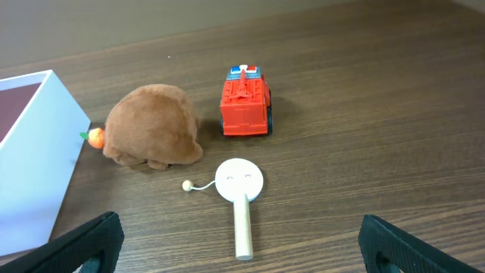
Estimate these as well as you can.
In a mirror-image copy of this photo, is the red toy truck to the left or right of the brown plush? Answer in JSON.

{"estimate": "left"}

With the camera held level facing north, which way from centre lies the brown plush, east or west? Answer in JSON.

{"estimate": "west"}

